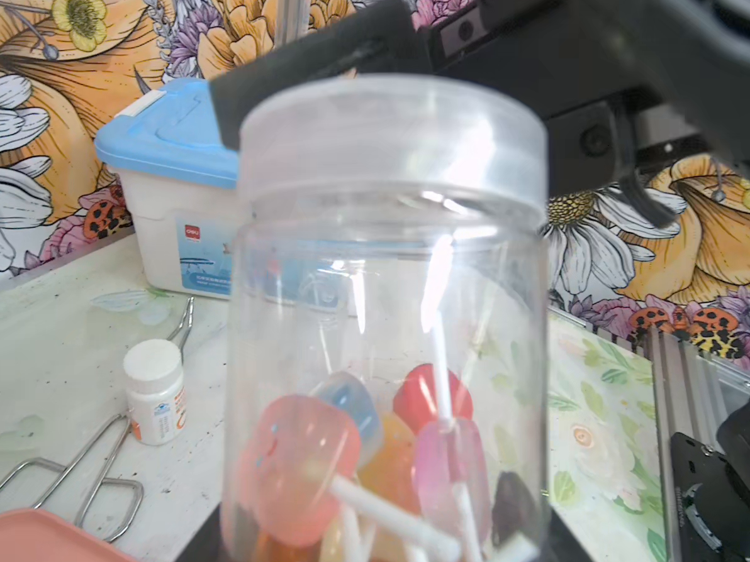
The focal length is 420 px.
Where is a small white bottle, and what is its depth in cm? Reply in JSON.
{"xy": [152, 359], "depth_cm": 34.4}
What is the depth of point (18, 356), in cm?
41.5
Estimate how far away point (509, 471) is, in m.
0.06
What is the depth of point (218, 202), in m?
0.43
